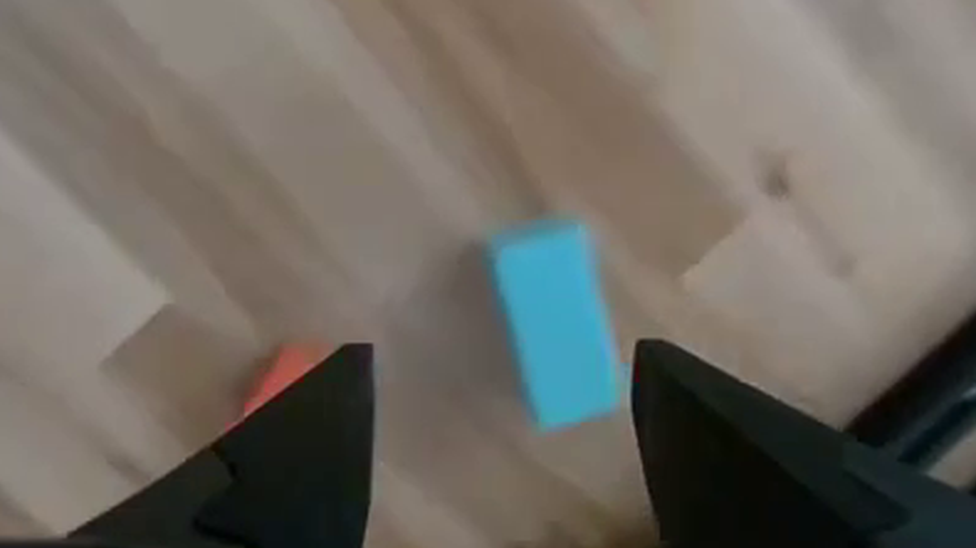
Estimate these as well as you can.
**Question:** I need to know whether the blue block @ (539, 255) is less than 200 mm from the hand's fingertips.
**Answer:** Yes.

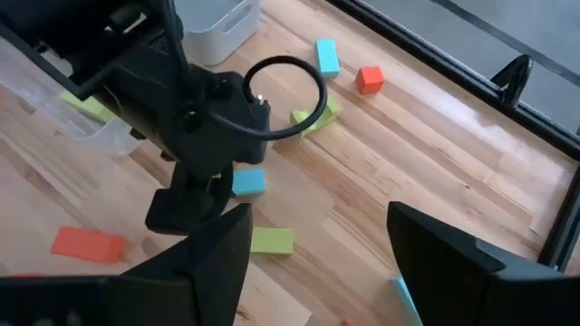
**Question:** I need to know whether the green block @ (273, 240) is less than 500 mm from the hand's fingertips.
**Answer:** Yes.

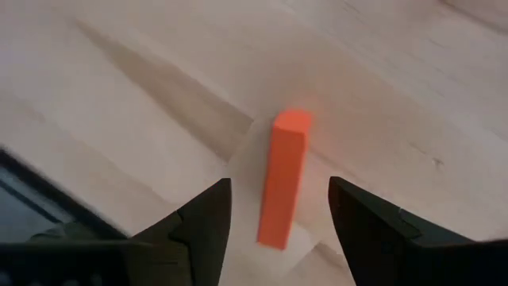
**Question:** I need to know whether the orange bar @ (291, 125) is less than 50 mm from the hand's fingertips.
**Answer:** Yes.

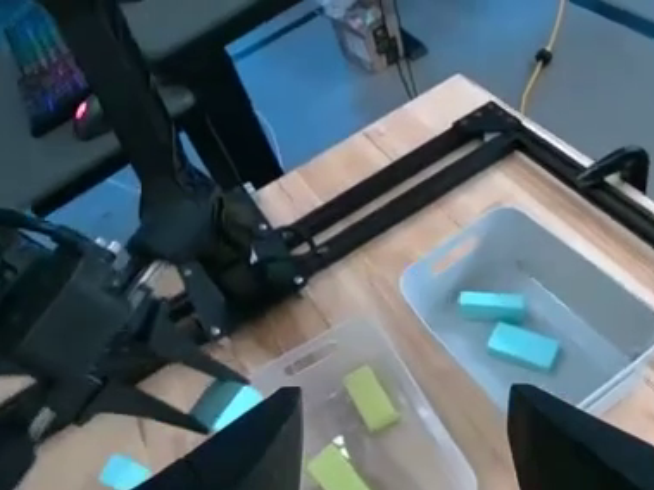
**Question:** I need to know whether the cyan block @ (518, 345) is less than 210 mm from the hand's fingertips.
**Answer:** No.

